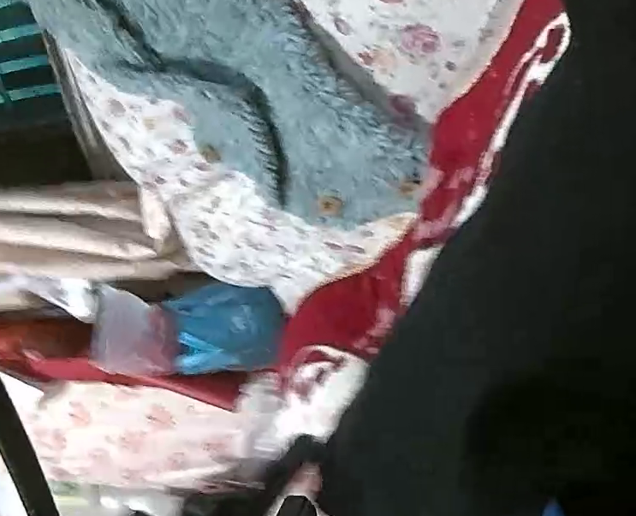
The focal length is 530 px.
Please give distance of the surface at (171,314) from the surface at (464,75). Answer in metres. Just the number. 0.916
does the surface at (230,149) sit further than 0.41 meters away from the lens Yes
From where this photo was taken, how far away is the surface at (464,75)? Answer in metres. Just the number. 0.396
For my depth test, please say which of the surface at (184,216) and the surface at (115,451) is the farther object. surface at (115,451)
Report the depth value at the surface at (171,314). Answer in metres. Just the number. 1.156
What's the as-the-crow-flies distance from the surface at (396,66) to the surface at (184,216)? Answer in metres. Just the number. 0.600
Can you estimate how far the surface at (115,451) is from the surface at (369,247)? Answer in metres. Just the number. 1.363
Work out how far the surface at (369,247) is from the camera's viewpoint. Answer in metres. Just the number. 0.663
